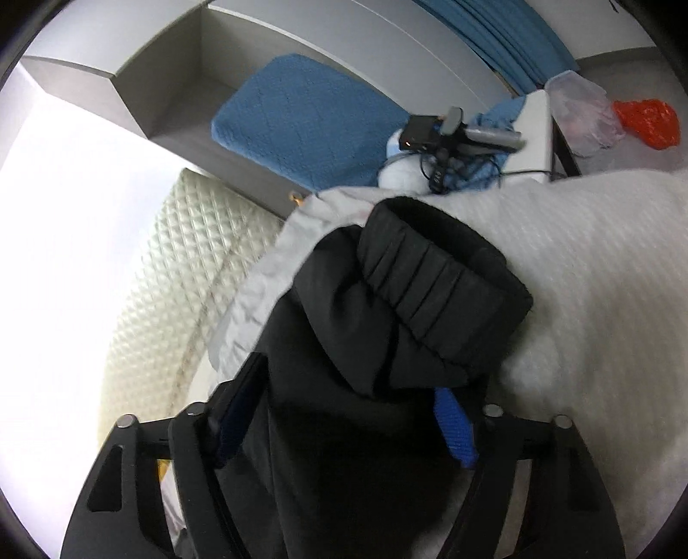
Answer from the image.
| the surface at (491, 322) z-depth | 7.4 cm. |
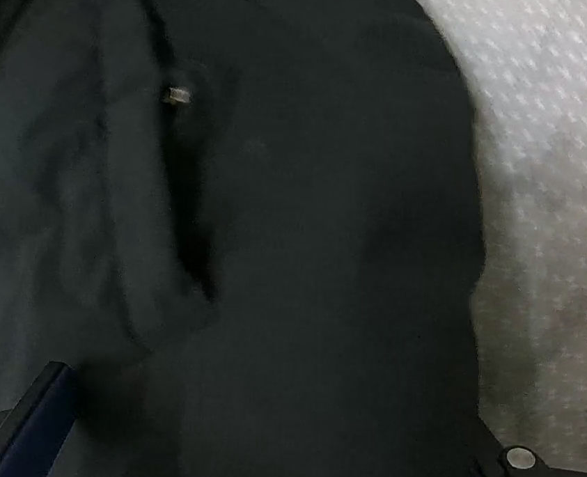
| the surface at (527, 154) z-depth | 10.8 cm. |
